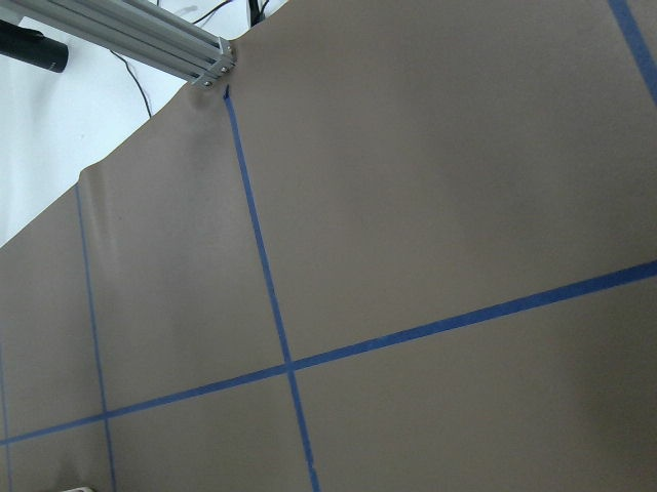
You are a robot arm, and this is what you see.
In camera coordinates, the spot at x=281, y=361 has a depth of 52.2 cm.
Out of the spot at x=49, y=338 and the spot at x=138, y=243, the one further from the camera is the spot at x=49, y=338.
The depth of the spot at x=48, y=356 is 86.0 cm.
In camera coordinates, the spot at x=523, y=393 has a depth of 37.1 cm.
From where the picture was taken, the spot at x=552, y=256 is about 36.3 cm away.
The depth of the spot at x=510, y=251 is 38.2 cm.
